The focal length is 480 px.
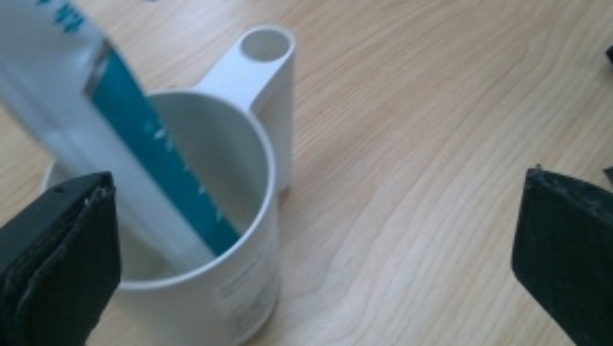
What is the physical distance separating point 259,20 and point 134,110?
22.0 cm

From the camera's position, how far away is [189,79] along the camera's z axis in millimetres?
308

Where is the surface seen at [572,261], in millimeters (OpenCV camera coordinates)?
(45, 15, 85)

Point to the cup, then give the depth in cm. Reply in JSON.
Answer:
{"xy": [224, 296], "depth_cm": 15.5}

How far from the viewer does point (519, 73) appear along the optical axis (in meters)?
0.312

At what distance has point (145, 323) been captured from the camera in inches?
6.59

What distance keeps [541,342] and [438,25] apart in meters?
0.215

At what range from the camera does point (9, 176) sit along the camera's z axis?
0.264 meters

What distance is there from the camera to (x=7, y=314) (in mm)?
58

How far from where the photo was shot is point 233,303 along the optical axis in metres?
0.165

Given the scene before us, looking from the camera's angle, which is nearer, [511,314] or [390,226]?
[511,314]

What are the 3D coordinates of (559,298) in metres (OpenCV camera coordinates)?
(0.045, 0.023, 0.089)

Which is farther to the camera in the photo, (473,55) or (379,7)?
(379,7)

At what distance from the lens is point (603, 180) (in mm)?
268

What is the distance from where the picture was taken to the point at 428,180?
0.267 m

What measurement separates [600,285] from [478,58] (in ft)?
0.872

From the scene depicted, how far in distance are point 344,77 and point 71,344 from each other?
0.259 metres

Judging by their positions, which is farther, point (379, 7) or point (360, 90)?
point (379, 7)
